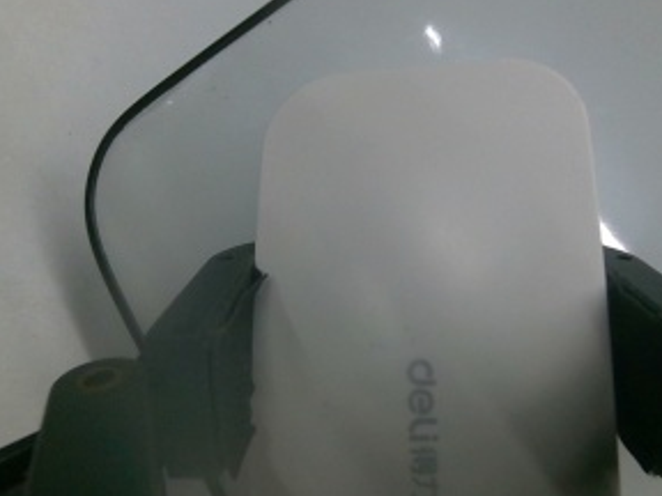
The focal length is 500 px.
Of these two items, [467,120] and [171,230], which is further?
[171,230]

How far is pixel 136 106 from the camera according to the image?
0.133 meters

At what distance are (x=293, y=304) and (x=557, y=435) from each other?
4.4 cm

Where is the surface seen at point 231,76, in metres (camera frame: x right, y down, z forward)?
(-0.025, -0.043, 0.127)

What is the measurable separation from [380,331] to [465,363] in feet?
0.045

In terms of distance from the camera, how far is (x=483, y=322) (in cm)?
7.6

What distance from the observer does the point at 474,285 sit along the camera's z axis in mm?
77

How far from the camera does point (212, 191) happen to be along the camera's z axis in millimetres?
125

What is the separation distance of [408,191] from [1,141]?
147 mm

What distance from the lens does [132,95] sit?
0.200 m

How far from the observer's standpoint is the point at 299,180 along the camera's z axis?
8.4 cm

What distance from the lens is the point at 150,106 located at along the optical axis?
0.434 ft

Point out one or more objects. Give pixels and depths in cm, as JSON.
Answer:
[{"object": "white rounded eraser", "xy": [437, 281], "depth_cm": 7.8}]

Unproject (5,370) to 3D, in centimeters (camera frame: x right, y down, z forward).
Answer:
(-8.3, 3.2, 13.4)

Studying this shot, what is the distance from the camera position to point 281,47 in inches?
4.92

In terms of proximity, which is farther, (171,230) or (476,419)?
(171,230)

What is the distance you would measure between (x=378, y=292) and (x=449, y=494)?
0.031 meters
